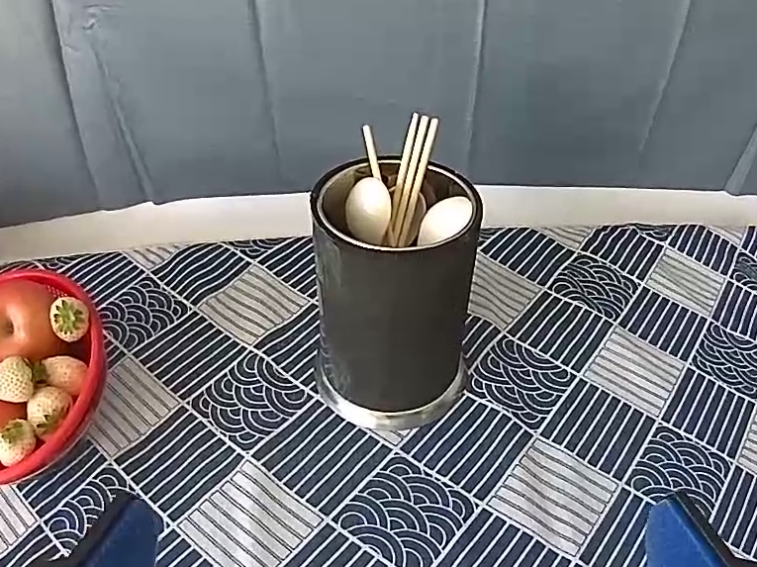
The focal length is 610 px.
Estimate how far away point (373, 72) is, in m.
0.53
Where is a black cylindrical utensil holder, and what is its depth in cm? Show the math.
Location: (391, 364)
Opposite edges: (319, 294), (469, 294)
Size in the image = 469 - 319 = 150 px
Physical size ≈ 9.5 cm
Distance from the camera = focal length * physical size / size in the image = 610 * 9.5 / 150 = 38.6 cm
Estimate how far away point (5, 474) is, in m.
0.33
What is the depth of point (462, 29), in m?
0.51
